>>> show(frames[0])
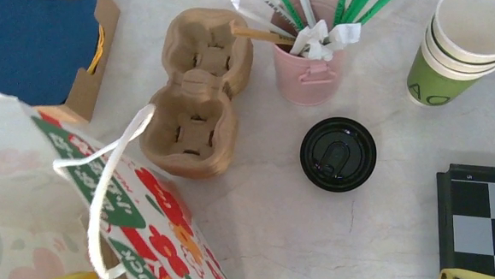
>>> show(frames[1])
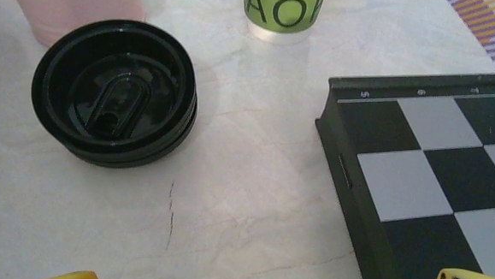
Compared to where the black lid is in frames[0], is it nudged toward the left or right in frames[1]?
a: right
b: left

b

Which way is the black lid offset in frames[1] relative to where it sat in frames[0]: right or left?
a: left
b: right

a

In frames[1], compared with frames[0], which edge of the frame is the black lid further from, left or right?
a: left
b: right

b

